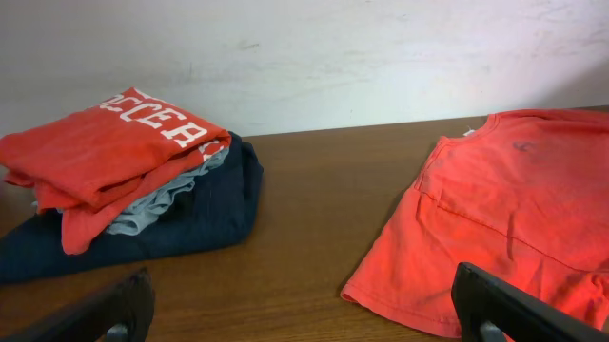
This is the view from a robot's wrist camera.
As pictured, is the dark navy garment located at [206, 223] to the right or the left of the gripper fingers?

left

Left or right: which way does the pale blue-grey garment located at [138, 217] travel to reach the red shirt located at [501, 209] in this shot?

right

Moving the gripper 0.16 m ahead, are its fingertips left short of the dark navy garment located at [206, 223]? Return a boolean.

true

